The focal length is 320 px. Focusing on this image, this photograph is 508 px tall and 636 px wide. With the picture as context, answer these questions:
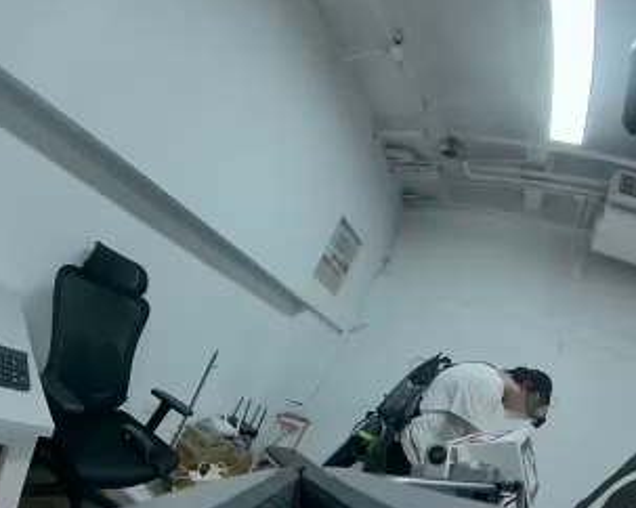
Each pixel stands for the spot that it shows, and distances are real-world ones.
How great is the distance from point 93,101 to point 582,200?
321.2cm

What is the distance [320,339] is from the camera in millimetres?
2617

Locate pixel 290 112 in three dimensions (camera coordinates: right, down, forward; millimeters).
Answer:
(-156, -857, 1898)

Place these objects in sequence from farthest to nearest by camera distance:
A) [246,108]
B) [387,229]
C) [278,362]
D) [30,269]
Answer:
[387,229], [278,362], [246,108], [30,269]

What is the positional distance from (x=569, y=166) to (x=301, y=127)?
1996 millimetres

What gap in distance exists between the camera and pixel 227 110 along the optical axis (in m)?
1.56

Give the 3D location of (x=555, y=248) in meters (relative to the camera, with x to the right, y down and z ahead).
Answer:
(2.026, -0.127, 2.426)

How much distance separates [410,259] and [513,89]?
1.64 m

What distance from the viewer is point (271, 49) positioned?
1.71 m

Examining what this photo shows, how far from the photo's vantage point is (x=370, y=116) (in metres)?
2.54

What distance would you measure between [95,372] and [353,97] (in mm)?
2381

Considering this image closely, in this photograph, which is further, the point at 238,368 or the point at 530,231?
the point at 530,231

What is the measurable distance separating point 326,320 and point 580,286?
2114 millimetres

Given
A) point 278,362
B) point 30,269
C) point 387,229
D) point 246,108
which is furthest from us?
point 387,229

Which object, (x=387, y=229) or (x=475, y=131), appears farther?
(x=387, y=229)

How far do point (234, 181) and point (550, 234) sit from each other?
261.2 centimetres

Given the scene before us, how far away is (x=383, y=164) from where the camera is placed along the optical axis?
279.4 centimetres

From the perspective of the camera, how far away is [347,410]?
239.9 centimetres

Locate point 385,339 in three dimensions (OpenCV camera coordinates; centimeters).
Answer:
(58.9, 72.2, 264.3)

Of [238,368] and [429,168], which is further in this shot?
[429,168]

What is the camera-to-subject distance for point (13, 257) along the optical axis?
976 millimetres

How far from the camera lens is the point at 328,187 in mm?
2282

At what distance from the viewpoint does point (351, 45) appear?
205.3 cm
